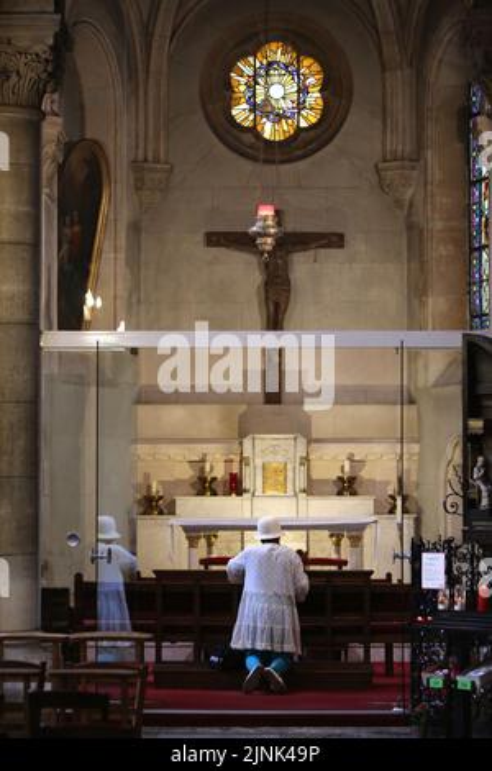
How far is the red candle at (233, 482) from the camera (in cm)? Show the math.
Edge pixels: (233, 471), (233, 495)
True size ~ 31.2 cm
Apparent size = 495 - 471 = 24 px
Focal length ~ 1950 px
Distance = focal length * true size / apparent size = 1950 * 31.2 / 24 = 2535.0 cm
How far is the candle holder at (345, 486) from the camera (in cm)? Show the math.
Edge pixels: (333, 483), (356, 482)
True size ~ 29.8 cm
Apparent size = sqrt((356 - 333)**2 + (483 - 482)**2) = 23 px
Distance = focal length * true size / apparent size = 1950 * 29.8 / 23 = 2526.5 cm
